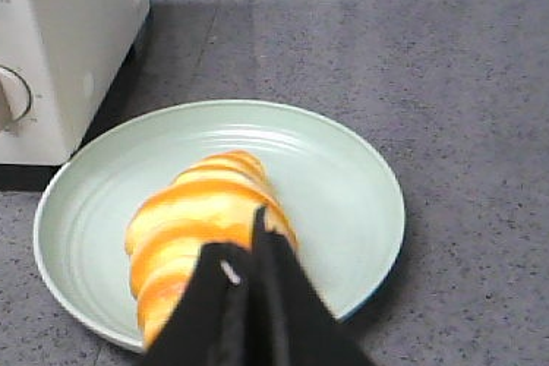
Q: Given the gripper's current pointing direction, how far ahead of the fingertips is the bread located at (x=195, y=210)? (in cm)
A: 19.3cm
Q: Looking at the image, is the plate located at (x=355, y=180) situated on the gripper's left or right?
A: Right
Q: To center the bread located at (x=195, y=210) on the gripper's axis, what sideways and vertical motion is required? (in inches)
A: Left by 0.8in and down by 3.7in
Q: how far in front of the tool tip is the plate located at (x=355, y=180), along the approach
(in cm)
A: 27.6cm
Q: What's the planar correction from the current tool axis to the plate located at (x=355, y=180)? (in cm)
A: Right by 6.6cm and down by 12.0cm
